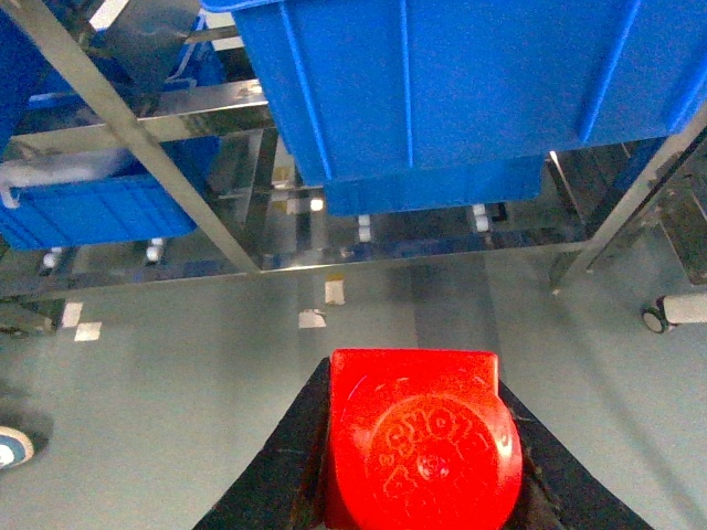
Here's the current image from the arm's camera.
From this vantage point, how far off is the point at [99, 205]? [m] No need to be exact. 0.83 metres.
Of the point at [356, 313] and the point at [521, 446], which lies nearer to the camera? The point at [521, 446].
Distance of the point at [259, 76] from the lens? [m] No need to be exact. 0.28 metres.
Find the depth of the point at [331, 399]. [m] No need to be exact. 0.08 metres.
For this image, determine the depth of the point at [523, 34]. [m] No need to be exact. 0.26 metres.
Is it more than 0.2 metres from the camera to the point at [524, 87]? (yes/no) Yes.
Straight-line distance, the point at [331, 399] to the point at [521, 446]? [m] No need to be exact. 0.03 metres.
